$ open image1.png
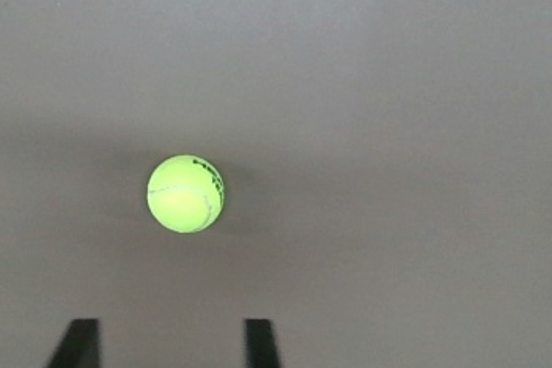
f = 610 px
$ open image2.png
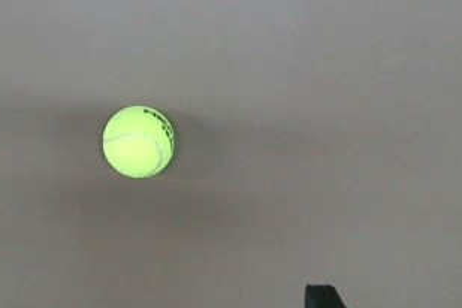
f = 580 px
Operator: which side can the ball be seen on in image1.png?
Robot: left
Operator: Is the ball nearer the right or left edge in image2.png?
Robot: left
